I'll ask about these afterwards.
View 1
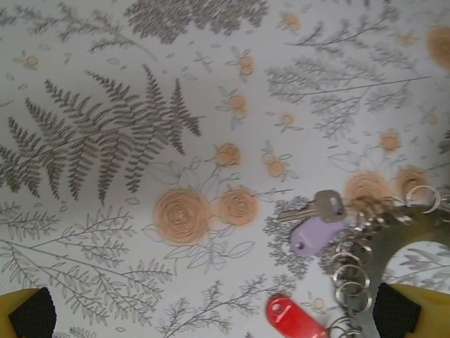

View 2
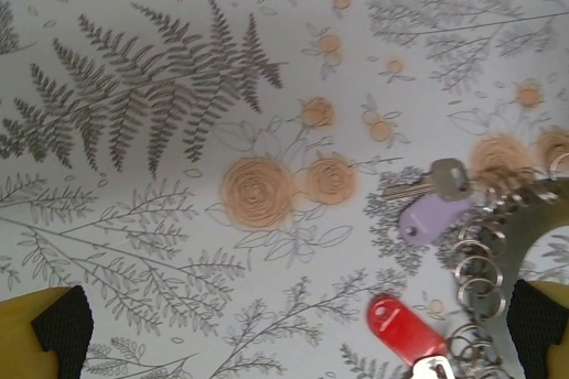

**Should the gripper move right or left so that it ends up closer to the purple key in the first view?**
right

